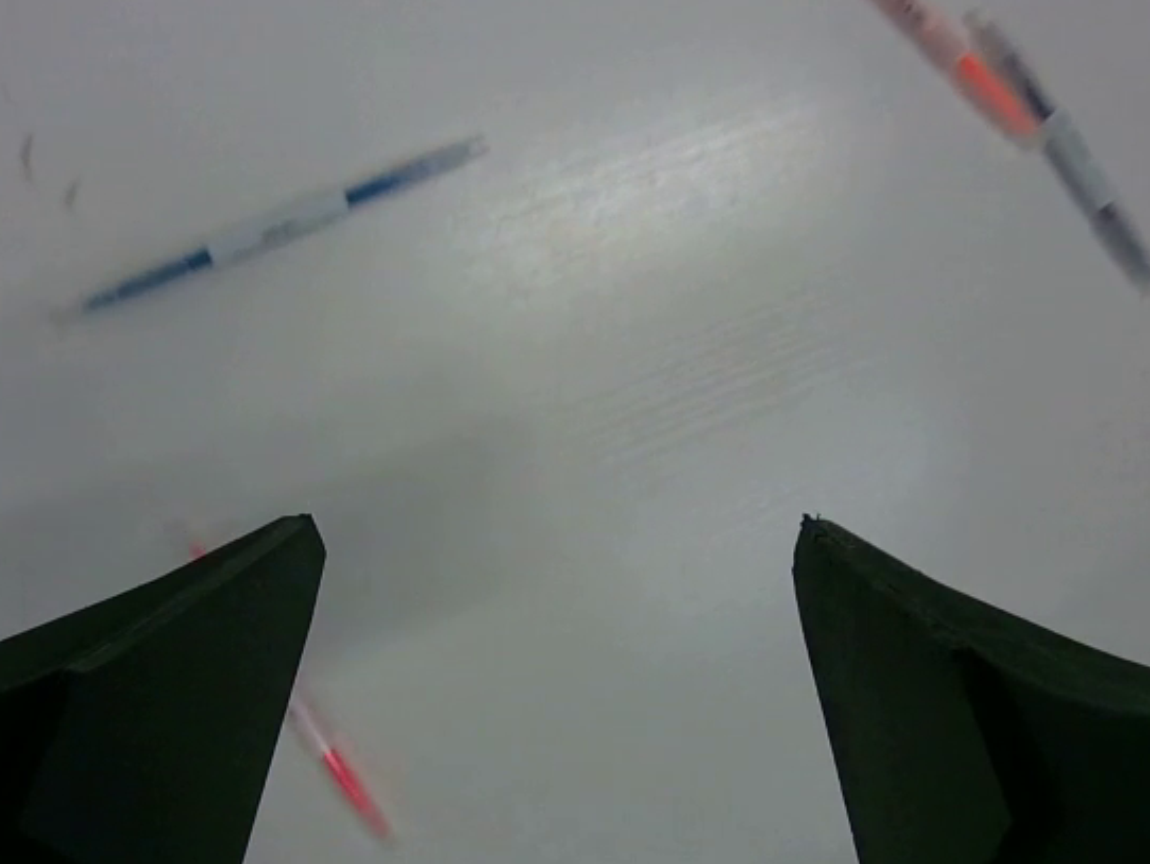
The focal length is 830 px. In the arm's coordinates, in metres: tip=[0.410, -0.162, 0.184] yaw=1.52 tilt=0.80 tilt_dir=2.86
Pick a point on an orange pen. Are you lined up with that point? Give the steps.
Orange pen: pixel (915, 18)
Going straight down, the gripper lands at: (464, 437)
Error right in the image ≈ 0.179 m
Error up in the image ≈ 0.163 m
Image right, in the arm's axes = (cos(yaw), sin(yaw)) = (cos(1.52), sin(1.52)) = (0.051, 0.999)
Image up, in the arm's axes = (-sin(yaw), cos(yaw)) = (-0.999, 0.051)
Move = error right × image right + error up × image up = 0.179 × (0.051, 0.999) + 0.163 × (-0.999, 0.051) = (-0.154, 0.187) m
New position = tip + move = (0.410, -0.162) + (-0.154, 0.187) = (0.256, 0.025) m
Distance to move = √((-0.154)² + 0.187²) = 0.242 m
Lined up (within 0.02 m)? 0.242 ≥ 0.02, so no
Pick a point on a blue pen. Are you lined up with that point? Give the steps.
Blue pen: pixel (251, 238)
Going straight down, the gripper lands at: (464, 437)
Error right in the image ≈ -0.072 m
Error up in the image ≈ 0.071 m
Image right, in the arm's axes = (cos(yaw), sin(yaw)) = (cos(1.52), sin(1.52)) = (0.051, 0.999)
Image up, in the arm's axes = (-sin(yaw), cos(yaw)) = (-0.999, 0.051)
Move = error right × image right + error up × image up = -0.072 × (0.051, 0.999) + 0.071 × (-0.999, 0.051) = (-0.075, -0.068) m
New position = tip + move = (0.410, -0.162) + (-0.075, -0.068) = (0.335, -0.230) m
Distance to move = √((-0.075)² + (-0.068)²) = 0.101 m
Lined up (within 0.02 m)? 0.101 ≥ 0.02, so no
